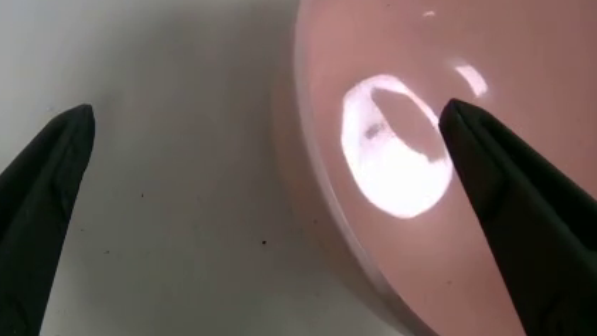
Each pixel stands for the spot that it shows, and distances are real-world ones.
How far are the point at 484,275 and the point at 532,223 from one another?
9.4cm

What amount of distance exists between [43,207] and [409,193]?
0.140 meters

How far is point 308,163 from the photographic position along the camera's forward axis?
0.359 ft

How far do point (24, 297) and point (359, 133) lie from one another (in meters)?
0.133

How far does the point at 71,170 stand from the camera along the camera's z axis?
0.343 feet

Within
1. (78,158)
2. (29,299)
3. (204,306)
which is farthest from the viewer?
(204,306)

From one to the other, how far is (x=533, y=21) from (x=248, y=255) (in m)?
0.140

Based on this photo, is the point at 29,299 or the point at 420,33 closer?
the point at 29,299

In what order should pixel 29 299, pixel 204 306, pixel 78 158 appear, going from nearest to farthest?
pixel 29 299, pixel 78 158, pixel 204 306

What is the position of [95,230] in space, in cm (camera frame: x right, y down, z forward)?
(-6.9, 2.1, 15.0)

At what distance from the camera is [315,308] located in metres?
0.173

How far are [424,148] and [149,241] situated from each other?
115mm

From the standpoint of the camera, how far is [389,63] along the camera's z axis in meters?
0.189

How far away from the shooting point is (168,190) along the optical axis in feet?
0.534

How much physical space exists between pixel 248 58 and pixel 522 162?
115 mm

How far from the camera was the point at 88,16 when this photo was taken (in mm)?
166

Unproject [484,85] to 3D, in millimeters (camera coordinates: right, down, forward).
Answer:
(76, -34, 199)

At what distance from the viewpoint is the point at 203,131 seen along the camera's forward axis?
172 mm

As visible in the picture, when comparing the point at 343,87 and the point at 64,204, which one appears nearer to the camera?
the point at 64,204

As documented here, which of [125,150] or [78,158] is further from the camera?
[125,150]

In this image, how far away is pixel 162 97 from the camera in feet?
0.556

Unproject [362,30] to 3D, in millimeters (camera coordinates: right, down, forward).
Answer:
(24, -53, 177)

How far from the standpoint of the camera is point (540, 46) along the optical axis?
0.187 metres
